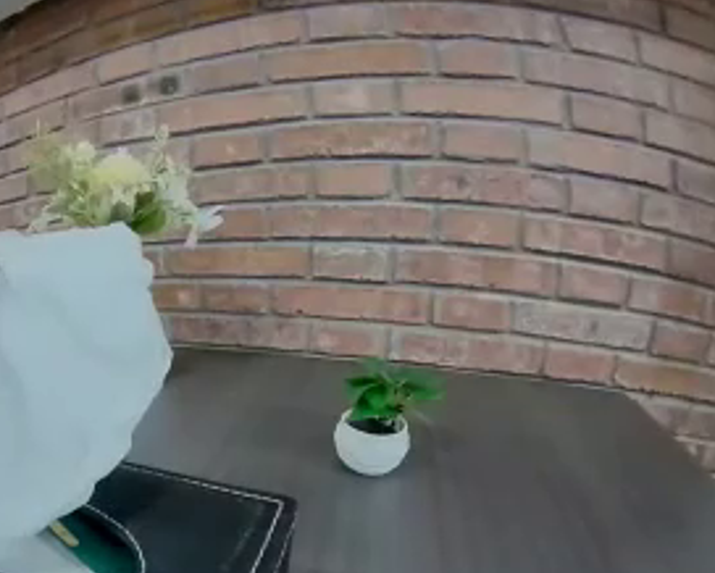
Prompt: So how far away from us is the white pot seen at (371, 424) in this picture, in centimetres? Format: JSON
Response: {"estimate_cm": 33.2}

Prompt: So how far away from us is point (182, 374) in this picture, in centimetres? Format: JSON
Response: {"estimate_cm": 50.3}

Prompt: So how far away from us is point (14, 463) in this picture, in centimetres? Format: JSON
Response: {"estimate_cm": 10.4}

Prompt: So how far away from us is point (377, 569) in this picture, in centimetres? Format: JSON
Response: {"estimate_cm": 22.0}

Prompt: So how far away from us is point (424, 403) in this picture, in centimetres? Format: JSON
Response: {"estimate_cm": 49.1}

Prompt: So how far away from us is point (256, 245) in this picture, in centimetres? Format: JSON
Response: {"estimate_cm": 61.7}

